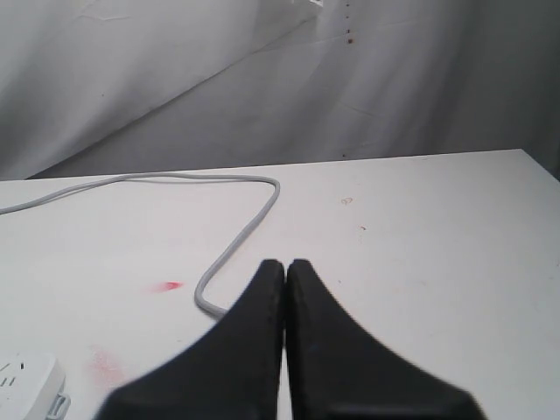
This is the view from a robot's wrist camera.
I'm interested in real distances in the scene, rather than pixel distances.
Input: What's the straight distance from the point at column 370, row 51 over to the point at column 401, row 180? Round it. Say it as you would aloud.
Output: thirty-nine centimetres
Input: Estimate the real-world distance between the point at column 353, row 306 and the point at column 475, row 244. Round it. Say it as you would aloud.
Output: seventeen centimetres
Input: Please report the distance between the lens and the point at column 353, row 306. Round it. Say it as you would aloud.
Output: forty centimetres
